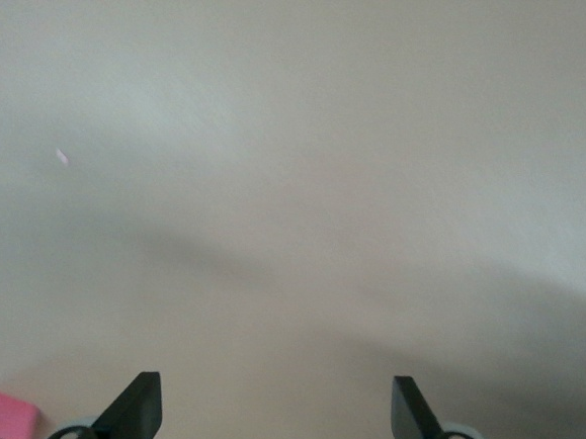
If we only count the gripper's forward direction, how far is the pink block at <1, 415> from the fingertips, in cm? Tell me briefly.
Answer:
I'd say 20.1 centimeters.
From the camera's perspective on the wrist, up or down to point at the pink block at <1, 415>? Tell me briefly.
Answer:
I'd say down.
I'm aiming for the pink block at <1, 415>: left or right from here? Tell me briefly.
Answer:
The answer is left.
